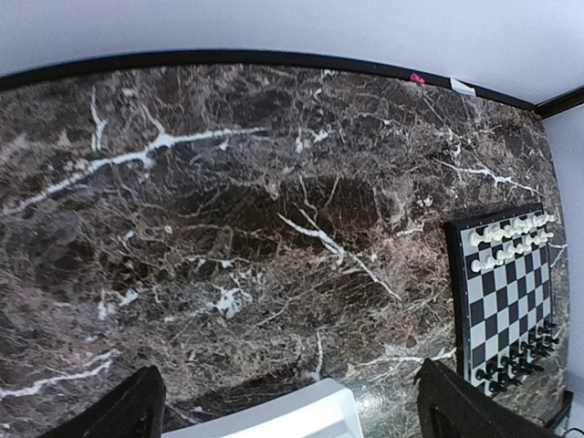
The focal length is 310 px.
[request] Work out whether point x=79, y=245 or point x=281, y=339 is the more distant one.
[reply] point x=281, y=339
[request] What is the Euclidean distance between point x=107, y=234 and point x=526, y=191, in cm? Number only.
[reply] 62.7
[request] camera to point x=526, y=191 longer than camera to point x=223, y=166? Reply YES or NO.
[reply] YES.
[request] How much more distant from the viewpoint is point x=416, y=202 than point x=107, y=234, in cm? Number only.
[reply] 10.4
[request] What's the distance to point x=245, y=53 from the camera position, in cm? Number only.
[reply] 32.8
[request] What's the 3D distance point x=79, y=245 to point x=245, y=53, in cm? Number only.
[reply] 27.2
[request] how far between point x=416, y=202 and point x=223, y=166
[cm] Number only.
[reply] 22.9
